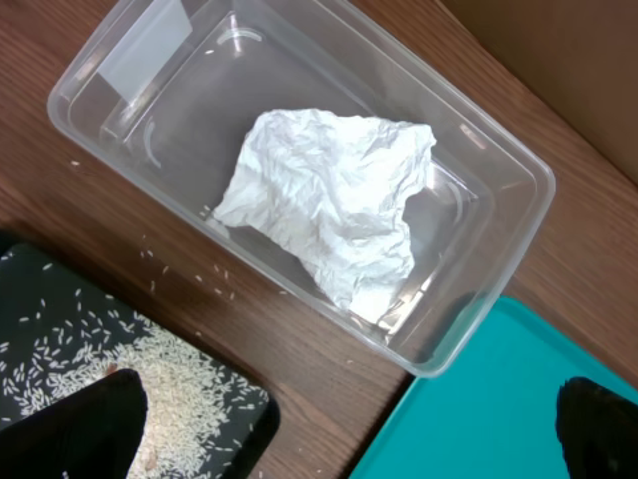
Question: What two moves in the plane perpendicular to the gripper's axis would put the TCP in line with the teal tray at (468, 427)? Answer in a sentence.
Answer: The alignment correction needed for the teal tray at (468, 427) in the tool frame is 10.9 cm to the right and 27.2 cm down.

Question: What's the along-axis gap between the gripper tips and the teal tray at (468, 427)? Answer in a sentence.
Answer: The fingertips would draw level with the teal tray at (468, 427) after a forward move of 22.2 cm.

